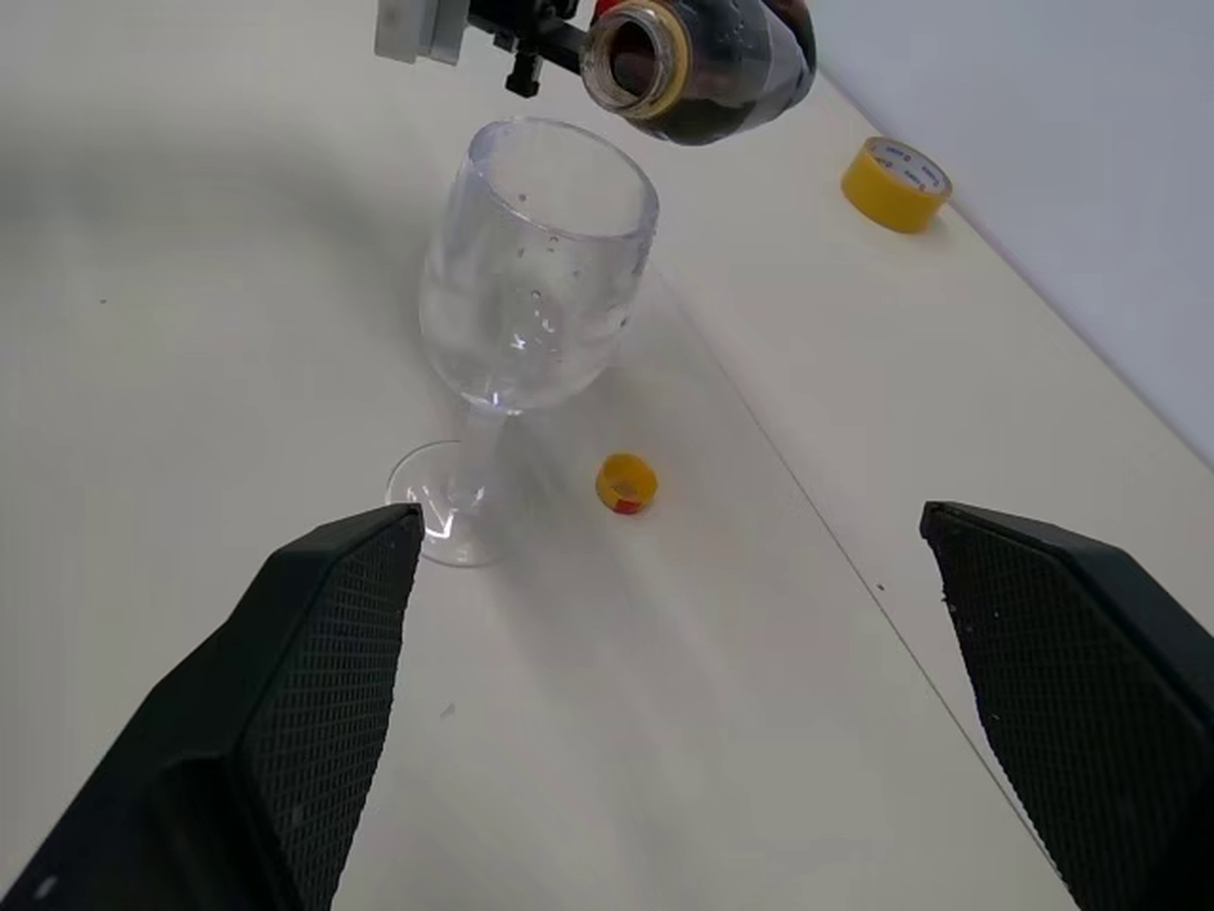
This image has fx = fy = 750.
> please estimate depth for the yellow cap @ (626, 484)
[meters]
Seen from the camera, the yellow cap @ (626, 484) lies at a depth of 0.372 m.
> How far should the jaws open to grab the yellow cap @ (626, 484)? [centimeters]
To grasp the yellow cap @ (626, 484), the gripper must open about 2.9 cm.
